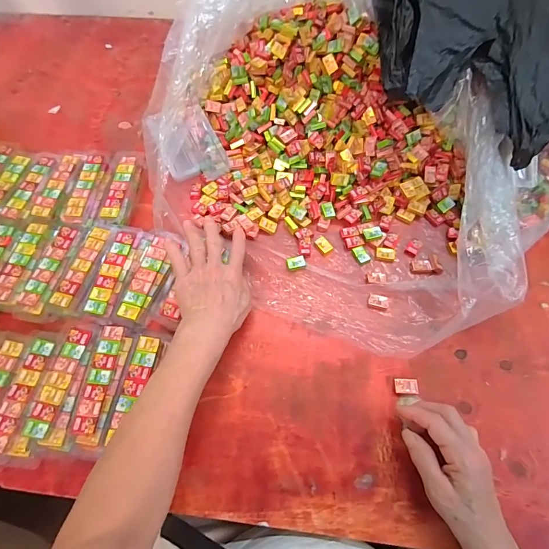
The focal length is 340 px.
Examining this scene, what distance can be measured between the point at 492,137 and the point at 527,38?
137 millimetres

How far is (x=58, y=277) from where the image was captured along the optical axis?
454 mm

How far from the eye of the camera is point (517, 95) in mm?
439

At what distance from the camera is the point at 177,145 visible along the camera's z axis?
19.22 inches

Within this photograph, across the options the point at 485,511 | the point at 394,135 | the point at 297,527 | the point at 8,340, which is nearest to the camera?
the point at 485,511

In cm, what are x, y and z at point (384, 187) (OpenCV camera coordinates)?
(16.5, -13.0, 51.9)

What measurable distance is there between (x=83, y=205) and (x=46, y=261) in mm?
97

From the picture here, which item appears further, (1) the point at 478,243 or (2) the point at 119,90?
(2) the point at 119,90

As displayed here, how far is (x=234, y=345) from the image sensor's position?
0.437 m

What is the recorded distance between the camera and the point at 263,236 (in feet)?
1.682

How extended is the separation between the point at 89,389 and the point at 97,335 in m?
0.064

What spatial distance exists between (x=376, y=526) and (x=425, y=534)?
0.049 meters

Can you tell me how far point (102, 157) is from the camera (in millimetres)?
546

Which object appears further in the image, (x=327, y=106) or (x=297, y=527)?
(x=327, y=106)

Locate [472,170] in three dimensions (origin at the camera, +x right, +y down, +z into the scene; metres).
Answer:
(0.252, -0.132, 0.442)

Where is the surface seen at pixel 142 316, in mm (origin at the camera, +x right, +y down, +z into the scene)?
(-168, 53, 432)

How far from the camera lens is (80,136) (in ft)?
2.033

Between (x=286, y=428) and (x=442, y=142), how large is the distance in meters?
0.462

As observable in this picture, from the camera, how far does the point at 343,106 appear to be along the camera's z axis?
0.541 meters

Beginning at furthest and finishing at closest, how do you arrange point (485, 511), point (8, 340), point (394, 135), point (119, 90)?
point (119, 90)
point (394, 135)
point (8, 340)
point (485, 511)

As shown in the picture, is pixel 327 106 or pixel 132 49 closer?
pixel 327 106

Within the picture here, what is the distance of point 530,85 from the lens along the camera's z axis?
44.1 cm

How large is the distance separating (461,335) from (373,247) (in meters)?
0.157
